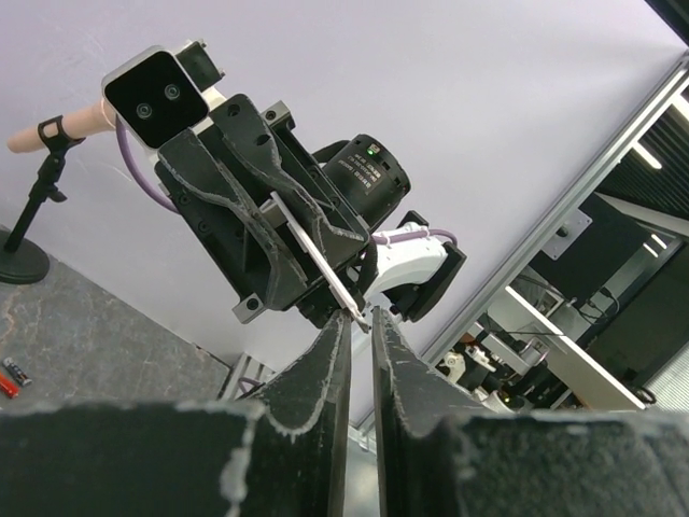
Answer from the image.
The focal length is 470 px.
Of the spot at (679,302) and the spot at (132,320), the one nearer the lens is the spot at (132,320).
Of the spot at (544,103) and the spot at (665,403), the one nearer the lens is the spot at (544,103).
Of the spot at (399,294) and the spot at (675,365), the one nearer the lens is the spot at (399,294).
